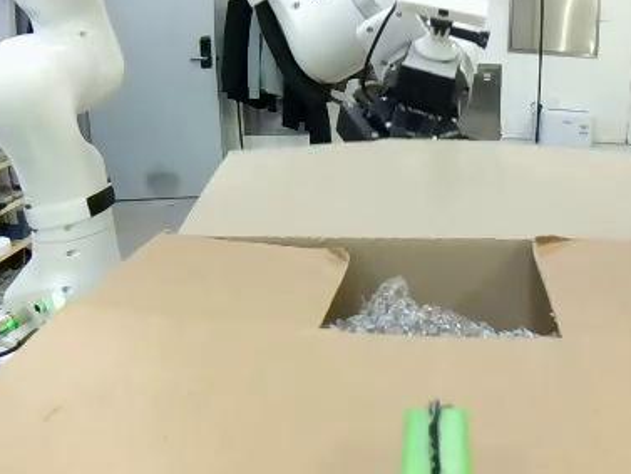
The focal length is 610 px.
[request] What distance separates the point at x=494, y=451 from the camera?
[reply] 14.6 centimeters
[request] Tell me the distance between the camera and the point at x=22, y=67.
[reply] 60.3 centimeters
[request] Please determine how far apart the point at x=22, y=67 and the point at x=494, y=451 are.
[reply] 63.7 centimeters
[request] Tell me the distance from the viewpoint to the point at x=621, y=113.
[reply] 312.7 centimeters
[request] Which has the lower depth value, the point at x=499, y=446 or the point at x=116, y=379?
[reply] The point at x=499, y=446
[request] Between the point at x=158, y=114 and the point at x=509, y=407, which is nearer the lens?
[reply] The point at x=509, y=407
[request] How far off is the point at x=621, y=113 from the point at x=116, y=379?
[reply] 352.4 centimeters
